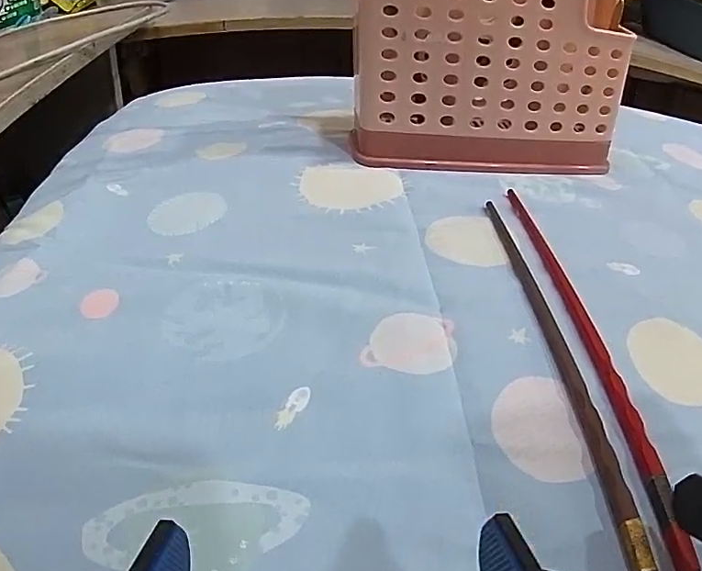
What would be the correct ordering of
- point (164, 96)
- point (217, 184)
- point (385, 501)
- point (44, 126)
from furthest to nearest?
point (44, 126) > point (164, 96) > point (217, 184) > point (385, 501)

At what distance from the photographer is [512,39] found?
317mm

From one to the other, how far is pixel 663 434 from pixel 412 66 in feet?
0.811

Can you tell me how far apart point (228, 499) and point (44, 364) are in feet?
0.357

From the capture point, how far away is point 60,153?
0.587 meters

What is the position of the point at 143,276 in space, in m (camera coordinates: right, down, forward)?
(-0.101, -0.006, 0.263)

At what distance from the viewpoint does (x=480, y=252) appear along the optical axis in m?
0.282

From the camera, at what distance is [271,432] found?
0.191 meters

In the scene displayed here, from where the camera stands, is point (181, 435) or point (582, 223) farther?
point (582, 223)

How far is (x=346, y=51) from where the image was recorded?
0.674m

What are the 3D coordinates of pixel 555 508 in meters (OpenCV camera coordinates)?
(0.069, 0.072, 0.168)

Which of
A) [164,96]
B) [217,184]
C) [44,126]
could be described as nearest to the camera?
[217,184]

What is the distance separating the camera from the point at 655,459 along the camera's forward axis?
0.178 metres

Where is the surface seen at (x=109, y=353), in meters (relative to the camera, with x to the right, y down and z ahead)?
(-0.101, 0.026, 0.221)

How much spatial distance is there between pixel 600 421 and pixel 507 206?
162mm

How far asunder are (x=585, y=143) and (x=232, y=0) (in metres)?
0.581

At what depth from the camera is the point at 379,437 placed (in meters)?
0.191

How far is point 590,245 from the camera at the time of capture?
0.293m

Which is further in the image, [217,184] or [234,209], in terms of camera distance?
[217,184]

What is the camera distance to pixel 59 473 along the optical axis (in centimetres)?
17.3

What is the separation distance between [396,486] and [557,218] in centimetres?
20.4

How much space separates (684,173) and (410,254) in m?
0.275
